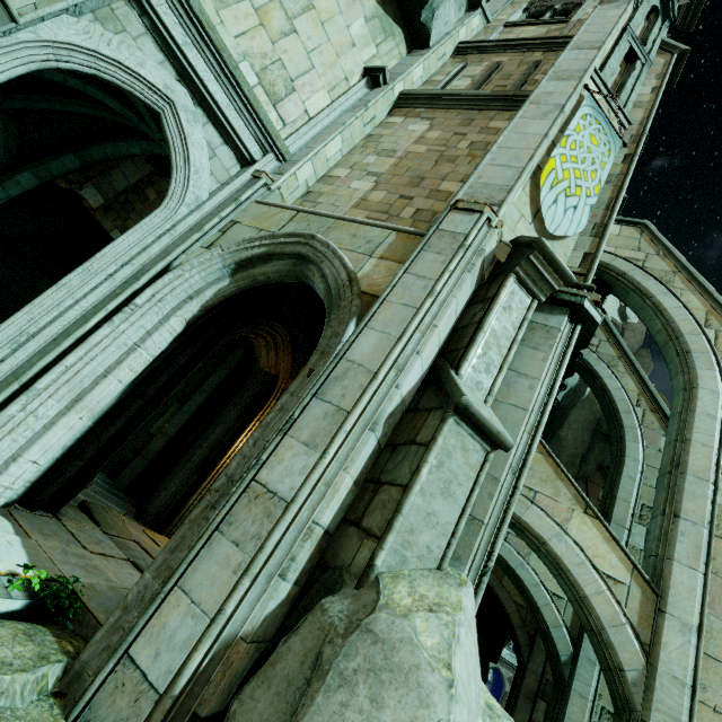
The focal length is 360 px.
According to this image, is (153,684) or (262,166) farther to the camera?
(262,166)

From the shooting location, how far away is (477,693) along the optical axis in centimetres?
257

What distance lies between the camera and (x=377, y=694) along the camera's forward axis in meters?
2.06

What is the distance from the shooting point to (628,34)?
29.9 feet

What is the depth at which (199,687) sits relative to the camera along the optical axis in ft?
8.36

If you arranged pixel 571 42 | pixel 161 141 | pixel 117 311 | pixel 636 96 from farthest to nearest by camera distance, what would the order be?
pixel 161 141 → pixel 636 96 → pixel 571 42 → pixel 117 311

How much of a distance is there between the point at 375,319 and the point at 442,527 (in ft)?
7.33

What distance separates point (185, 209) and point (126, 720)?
6.51m

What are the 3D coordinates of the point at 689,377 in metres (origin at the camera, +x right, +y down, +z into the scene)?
(7.94, 0.39, 8.71)

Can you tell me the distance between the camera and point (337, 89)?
27.3 ft

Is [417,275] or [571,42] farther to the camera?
[571,42]

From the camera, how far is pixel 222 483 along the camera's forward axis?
11.2 ft

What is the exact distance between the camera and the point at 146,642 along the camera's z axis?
8.69 feet

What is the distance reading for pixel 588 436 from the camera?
17.4 metres

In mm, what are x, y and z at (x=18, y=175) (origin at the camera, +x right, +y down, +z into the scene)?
(-9959, -5398, 10500)

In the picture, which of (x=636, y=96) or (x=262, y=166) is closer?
(x=262, y=166)

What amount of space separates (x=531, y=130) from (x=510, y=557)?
11.0m

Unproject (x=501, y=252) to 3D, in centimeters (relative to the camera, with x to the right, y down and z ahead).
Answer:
(204, -158, 524)

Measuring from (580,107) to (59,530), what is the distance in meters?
11.1

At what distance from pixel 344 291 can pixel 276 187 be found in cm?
350

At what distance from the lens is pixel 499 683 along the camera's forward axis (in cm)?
5100

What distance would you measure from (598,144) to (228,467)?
8633 millimetres

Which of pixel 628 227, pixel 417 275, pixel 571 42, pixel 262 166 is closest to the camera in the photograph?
pixel 417 275
